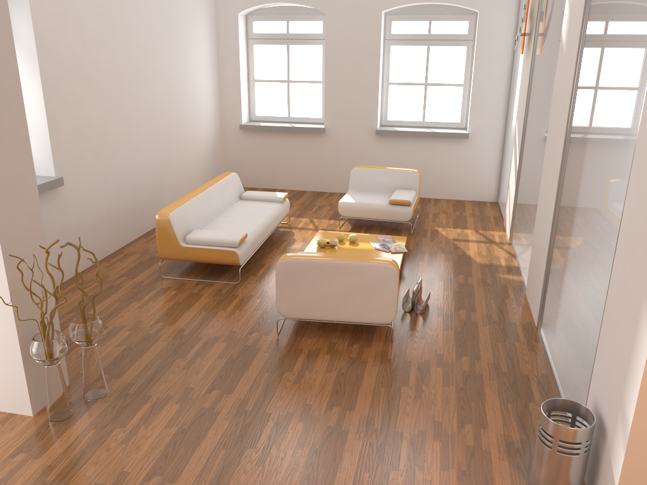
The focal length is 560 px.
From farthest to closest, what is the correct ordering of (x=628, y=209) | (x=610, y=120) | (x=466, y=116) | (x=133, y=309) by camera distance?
(x=466, y=116)
(x=133, y=309)
(x=610, y=120)
(x=628, y=209)

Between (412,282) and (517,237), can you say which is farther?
(517,237)

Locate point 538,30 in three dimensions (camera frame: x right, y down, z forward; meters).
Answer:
(2.20, -2.17, 5.73)

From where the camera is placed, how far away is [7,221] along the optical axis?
3.06 metres

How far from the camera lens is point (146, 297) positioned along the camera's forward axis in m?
5.00

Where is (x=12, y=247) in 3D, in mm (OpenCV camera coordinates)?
(-1727, 26, 3115)

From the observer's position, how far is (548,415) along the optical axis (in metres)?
2.86

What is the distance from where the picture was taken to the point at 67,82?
203 inches

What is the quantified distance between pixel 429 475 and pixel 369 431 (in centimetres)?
46

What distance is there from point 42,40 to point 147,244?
2.38 metres

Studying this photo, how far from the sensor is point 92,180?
564 centimetres

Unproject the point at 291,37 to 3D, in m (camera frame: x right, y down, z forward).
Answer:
(-0.48, -3.10, 8.46)

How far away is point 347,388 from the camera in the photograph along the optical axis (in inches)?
145

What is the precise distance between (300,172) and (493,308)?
4.63 metres

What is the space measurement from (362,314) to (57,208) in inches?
119

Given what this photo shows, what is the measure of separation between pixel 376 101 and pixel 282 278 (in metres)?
4.76

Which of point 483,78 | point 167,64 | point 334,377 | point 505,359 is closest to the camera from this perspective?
point 334,377

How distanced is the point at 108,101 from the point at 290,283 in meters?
3.11

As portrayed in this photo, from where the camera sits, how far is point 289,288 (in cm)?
419

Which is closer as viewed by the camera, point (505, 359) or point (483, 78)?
point (505, 359)

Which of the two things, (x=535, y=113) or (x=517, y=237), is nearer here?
(x=535, y=113)

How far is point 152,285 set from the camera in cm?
526

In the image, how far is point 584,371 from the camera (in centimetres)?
314
